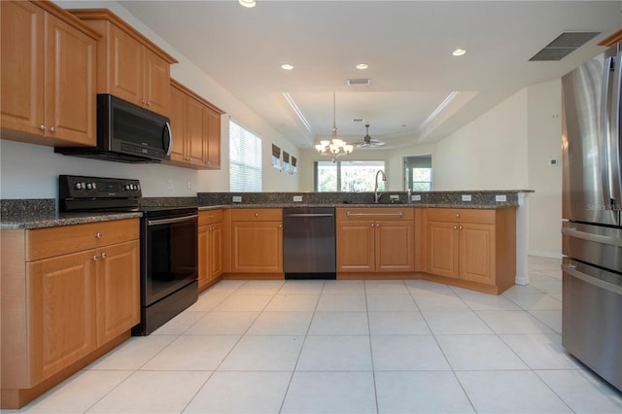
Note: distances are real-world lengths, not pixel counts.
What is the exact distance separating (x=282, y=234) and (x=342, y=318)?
5.02 feet

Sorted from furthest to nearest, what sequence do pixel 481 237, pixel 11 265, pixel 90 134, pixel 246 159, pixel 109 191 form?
pixel 246 159, pixel 481 237, pixel 109 191, pixel 90 134, pixel 11 265

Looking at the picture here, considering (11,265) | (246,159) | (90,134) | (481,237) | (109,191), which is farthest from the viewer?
(246,159)

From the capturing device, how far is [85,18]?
219cm

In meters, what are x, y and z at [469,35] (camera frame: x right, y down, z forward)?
(1.59, -1.72, 3.26)

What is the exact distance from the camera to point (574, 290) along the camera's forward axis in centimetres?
193

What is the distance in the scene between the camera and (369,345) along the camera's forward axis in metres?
2.19

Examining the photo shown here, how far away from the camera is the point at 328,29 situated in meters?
3.14

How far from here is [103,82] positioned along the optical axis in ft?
7.19

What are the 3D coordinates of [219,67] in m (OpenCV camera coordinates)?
(-1.15, -1.74, 4.06)

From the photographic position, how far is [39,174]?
208cm

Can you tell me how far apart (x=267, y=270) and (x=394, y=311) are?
5.61ft

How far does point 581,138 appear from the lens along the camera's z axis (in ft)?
5.93

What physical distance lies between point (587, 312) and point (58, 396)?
9.36 feet

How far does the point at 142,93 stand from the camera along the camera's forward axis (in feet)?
8.36

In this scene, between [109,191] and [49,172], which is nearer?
[49,172]

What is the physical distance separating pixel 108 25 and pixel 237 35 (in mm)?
1304

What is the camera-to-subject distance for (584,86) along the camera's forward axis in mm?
1785

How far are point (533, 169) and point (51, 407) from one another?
615 cm

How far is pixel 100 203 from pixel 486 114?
677 cm

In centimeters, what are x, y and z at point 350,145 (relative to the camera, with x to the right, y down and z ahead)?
(94, -147, 776)

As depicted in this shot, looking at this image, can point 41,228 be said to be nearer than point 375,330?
Yes

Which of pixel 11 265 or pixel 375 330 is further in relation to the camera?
pixel 375 330
